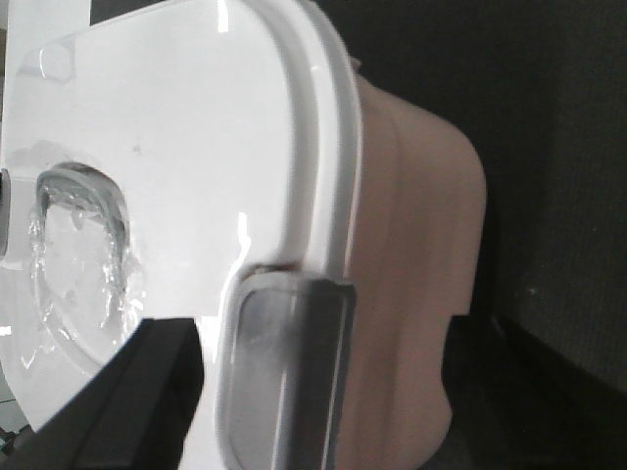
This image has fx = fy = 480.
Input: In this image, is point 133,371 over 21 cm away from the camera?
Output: no
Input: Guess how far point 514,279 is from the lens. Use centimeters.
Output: 22.5
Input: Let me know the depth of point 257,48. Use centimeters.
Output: 13.5
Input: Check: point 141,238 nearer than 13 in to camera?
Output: yes
